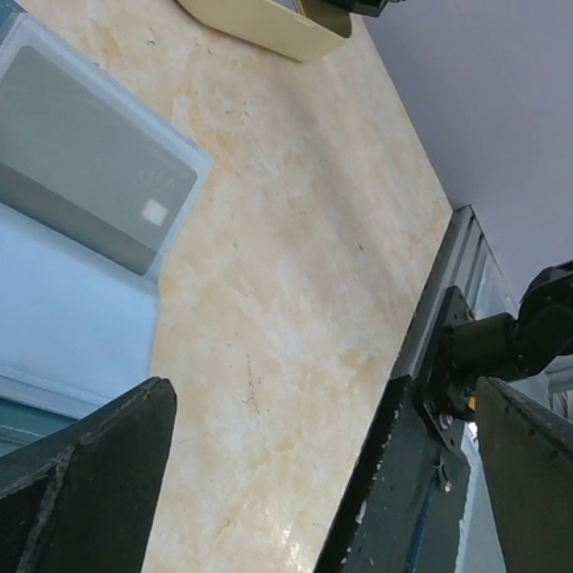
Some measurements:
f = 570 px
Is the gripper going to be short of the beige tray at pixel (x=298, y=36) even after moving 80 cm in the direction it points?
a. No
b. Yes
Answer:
a
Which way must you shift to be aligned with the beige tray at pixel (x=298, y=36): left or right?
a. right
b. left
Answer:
b
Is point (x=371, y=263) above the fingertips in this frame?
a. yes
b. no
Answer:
a
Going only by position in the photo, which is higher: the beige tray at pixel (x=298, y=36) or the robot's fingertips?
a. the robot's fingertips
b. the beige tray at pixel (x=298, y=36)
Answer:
b
